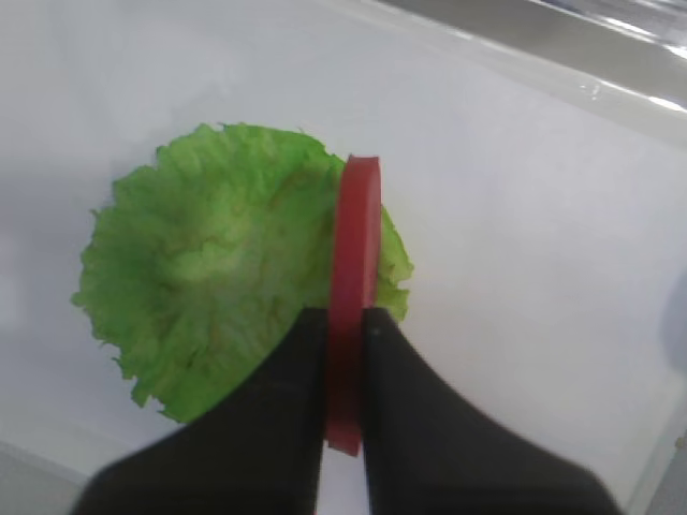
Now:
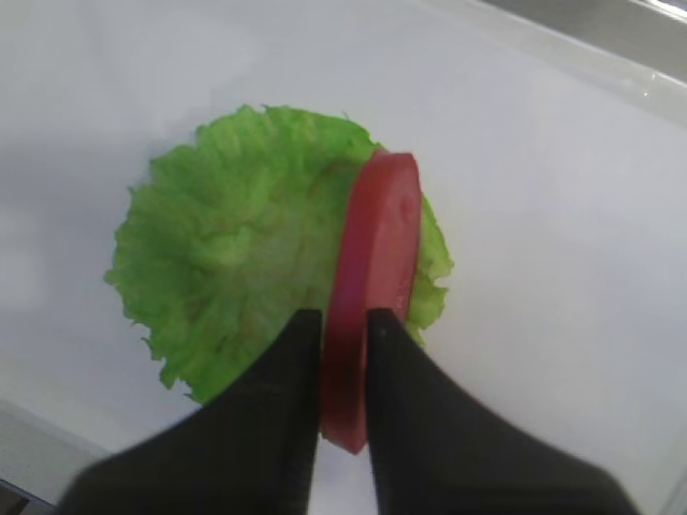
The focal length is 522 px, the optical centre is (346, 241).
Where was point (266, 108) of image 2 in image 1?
[223, 126]
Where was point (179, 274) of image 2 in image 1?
[146, 292]
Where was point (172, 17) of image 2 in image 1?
[128, 43]
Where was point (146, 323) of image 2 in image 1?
[115, 343]
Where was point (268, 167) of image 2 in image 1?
[229, 183]
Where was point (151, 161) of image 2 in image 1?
[114, 183]
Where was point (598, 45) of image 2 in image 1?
[535, 54]
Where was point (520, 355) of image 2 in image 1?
[482, 351]
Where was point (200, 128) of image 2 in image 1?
[159, 148]
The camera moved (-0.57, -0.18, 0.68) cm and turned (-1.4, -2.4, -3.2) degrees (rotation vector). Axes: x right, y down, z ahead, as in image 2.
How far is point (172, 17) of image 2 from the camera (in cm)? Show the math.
In image 1: (128, 43)
Lens distortion: small
Corrected for the turn = (128, 43) rotated by (1.4, 2.4, 3.2) degrees = (163, 20)
Shift in x = 163 - 172 = -9 px, too small to triangulate
Depth: about 20.1 cm
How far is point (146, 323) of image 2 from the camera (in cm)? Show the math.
In image 1: (115, 343)
Lens distortion: small
Corrected for the turn = (115, 343) rotated by (1.4, 2.4, 3.2) degrees = (137, 316)
Shift in x = 137 - 146 = -9 px, too small to triangulate
Depth: about 19.2 cm
